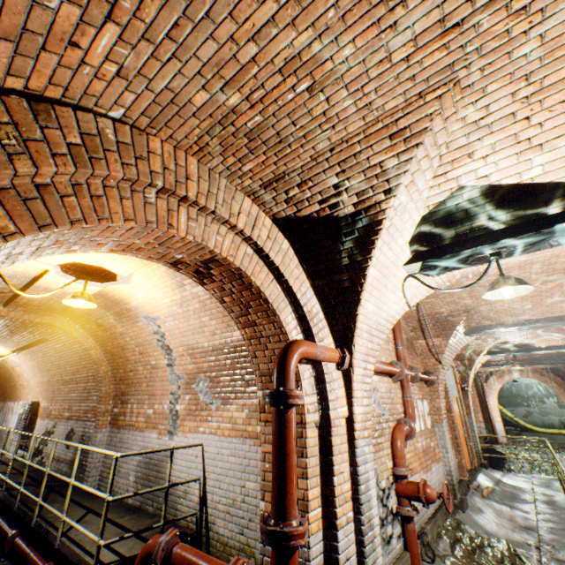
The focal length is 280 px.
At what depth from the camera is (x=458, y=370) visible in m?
11.2

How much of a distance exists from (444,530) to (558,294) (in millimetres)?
4997

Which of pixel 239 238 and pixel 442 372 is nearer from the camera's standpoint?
pixel 239 238

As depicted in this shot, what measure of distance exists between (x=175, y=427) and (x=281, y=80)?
5.90 metres

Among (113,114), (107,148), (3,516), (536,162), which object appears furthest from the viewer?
(3,516)

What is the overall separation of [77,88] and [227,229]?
144cm

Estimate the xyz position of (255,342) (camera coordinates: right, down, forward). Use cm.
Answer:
(-33, 74, 351)

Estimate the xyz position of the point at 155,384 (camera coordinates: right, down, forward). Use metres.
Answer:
(-2.78, 2.24, 6.20)

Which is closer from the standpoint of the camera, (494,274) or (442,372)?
(494,274)

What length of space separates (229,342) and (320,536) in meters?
2.77

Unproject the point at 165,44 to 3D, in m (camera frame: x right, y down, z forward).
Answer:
(-0.67, -1.35, 1.61)

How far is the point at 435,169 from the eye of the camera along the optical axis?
261cm

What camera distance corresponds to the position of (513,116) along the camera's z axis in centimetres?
216

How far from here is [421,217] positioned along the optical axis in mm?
3109

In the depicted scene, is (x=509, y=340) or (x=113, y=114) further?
(x=509, y=340)

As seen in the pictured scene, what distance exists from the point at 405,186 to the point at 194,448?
17.3ft

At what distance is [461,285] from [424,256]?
2693 millimetres

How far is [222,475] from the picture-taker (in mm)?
4480

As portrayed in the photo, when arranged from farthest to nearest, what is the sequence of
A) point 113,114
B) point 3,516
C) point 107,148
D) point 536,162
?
point 3,516, point 536,162, point 113,114, point 107,148

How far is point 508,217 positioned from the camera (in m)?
2.95

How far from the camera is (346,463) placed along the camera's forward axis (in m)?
3.29

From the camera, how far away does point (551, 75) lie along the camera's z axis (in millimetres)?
1911

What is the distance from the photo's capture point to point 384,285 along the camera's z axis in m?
3.65
